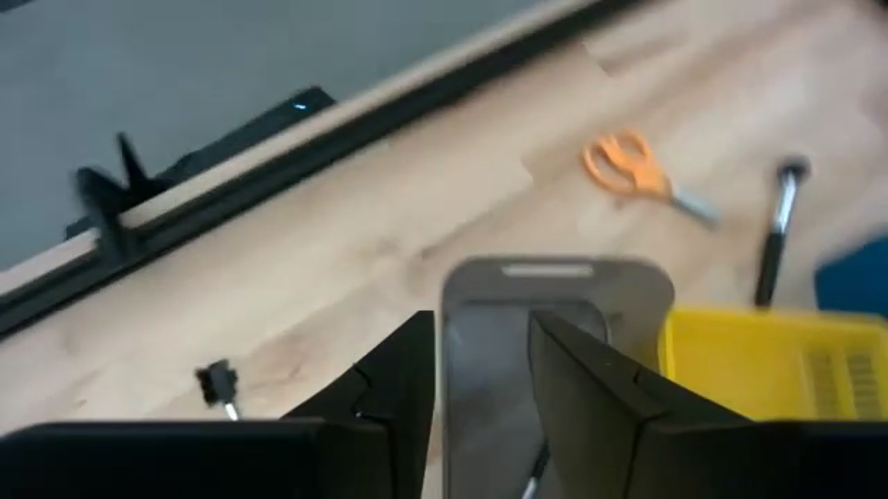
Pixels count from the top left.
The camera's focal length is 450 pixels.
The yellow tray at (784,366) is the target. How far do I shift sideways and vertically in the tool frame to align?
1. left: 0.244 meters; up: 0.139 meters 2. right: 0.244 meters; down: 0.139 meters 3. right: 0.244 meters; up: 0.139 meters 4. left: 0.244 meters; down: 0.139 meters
2. right: 0.244 meters; down: 0.139 meters
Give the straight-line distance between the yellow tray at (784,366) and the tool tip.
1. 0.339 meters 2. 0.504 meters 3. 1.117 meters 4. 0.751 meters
1. 0.339 meters
